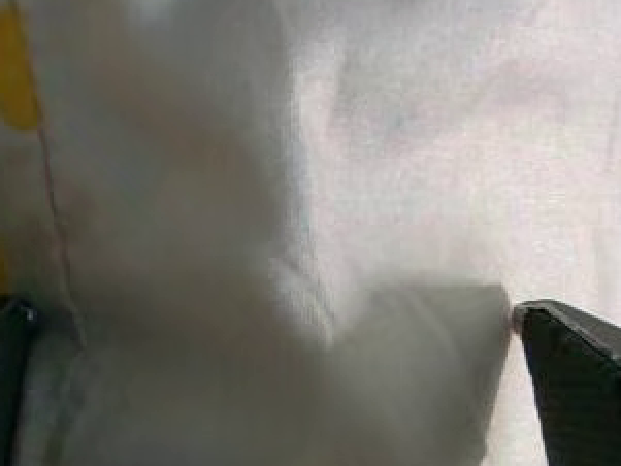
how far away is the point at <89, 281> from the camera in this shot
10cm from the camera.
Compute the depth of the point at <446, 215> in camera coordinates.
Around 11cm.
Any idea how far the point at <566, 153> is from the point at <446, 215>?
They're about 3cm apart.
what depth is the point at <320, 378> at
It's 10cm away.
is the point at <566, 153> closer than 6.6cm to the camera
No.
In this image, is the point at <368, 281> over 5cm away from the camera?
Yes.
